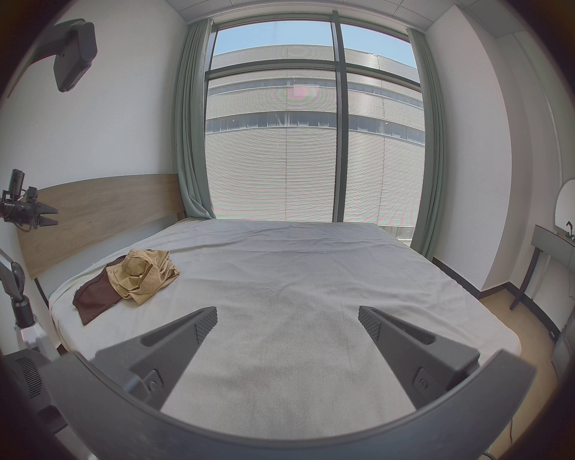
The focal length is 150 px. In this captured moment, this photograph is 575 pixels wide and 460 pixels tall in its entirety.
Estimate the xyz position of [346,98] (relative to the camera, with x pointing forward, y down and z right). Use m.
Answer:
(1.121, -1.220, 0.544)

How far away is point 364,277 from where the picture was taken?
1.922ft

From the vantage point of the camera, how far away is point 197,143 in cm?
123.3

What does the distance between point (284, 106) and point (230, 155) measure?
72.4 centimetres

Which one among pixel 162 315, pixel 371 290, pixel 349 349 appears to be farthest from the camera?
pixel 371 290

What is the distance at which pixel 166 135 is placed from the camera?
3.773 feet

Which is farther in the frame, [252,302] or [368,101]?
[368,101]

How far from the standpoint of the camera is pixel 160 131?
41.83 inches

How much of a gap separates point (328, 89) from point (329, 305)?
6.069ft

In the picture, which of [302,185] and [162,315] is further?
[302,185]

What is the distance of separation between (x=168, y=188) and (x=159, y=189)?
0.117 metres

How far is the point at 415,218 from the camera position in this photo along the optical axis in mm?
1407

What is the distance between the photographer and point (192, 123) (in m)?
1.160

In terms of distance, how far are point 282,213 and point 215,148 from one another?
0.960 metres

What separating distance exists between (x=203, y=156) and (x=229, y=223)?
69.9cm

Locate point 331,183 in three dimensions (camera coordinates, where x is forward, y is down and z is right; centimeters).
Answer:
(148.5, -46.9, 44.6)

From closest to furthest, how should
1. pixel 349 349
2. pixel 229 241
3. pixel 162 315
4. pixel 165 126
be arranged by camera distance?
1. pixel 349 349
2. pixel 162 315
3. pixel 229 241
4. pixel 165 126

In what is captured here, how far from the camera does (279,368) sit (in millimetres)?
264

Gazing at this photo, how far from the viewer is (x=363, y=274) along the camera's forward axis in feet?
1.988

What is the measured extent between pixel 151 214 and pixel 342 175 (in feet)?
5.661

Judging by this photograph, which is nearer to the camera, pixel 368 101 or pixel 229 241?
pixel 229 241

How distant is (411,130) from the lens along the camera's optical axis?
3.812ft

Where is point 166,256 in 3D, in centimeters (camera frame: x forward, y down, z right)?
(59.1, 11.9, -55.1)
